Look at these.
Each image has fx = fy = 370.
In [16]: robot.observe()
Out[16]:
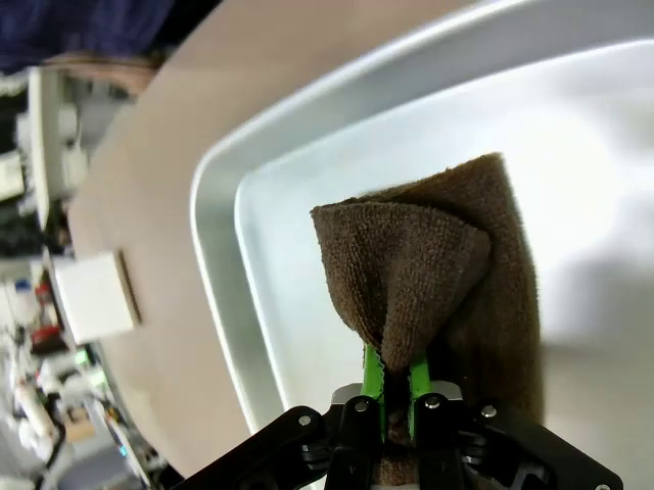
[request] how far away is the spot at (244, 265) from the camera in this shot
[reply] Approximately 24.1 cm.
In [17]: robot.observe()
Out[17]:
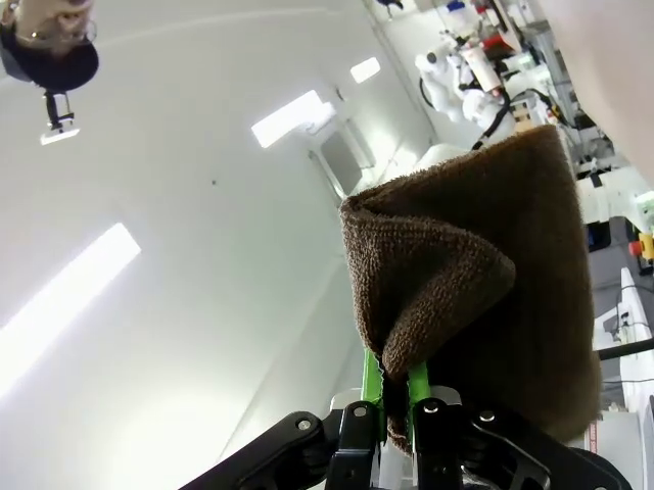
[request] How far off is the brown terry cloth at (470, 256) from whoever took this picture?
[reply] Approximately 10.7 cm.
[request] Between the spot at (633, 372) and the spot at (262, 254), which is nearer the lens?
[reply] The spot at (633, 372).
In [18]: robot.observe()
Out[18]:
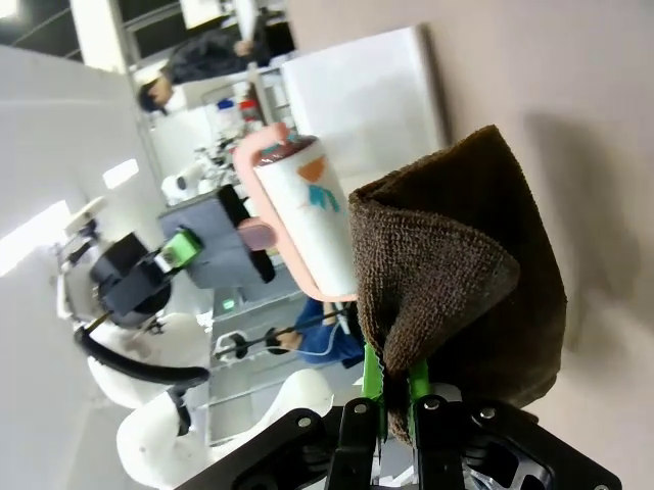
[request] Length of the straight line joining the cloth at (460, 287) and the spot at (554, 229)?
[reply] Approximately 10.9 cm.
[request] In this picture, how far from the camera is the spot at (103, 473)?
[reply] Approximately 170.5 cm.
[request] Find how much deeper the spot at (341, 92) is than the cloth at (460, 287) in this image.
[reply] Approximately 13.9 cm.
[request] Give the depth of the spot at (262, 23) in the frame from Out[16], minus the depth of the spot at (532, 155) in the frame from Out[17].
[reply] 6.6 cm.
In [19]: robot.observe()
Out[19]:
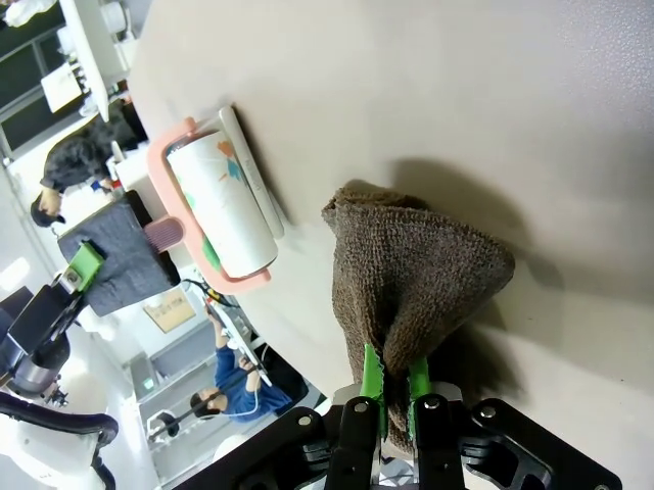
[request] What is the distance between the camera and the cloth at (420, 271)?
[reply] Approximately 12.5 cm.
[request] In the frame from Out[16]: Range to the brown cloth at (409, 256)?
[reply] Approximately 11.9 cm.
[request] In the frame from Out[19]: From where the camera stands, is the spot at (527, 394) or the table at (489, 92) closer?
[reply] The table at (489, 92).
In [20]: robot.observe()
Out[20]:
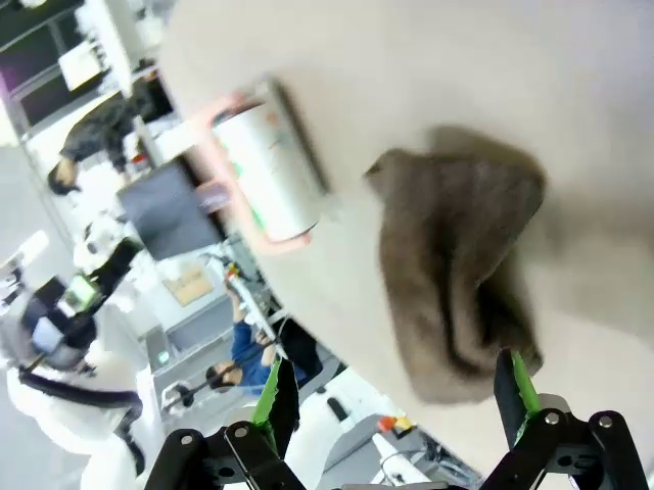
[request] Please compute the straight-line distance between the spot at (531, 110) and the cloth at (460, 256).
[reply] Approximately 6.8 cm.
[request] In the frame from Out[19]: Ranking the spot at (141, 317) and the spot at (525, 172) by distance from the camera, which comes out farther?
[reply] The spot at (141, 317).
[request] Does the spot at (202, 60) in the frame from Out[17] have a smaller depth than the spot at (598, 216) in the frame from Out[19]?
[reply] No.
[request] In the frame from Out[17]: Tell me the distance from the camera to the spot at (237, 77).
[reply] Approximately 230.2 cm.
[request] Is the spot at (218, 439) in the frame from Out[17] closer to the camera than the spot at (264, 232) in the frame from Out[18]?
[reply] No.
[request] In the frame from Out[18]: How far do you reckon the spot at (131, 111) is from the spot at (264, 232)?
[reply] Approximately 535.6 cm.
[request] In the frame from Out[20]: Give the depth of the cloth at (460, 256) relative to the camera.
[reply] Approximately 15.2 cm.
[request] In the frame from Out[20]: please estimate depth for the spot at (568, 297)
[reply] Approximately 14.3 cm.
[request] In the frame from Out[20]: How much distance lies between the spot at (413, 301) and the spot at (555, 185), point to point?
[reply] Approximately 8.4 cm.
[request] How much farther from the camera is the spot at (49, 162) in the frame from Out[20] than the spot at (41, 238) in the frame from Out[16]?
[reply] 261.7 cm.
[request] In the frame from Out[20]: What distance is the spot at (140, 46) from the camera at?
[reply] Approximately 110.0 cm.
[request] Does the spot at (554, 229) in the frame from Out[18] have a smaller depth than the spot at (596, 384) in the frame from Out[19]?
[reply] No.
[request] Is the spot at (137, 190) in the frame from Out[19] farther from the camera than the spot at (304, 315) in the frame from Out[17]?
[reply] No.
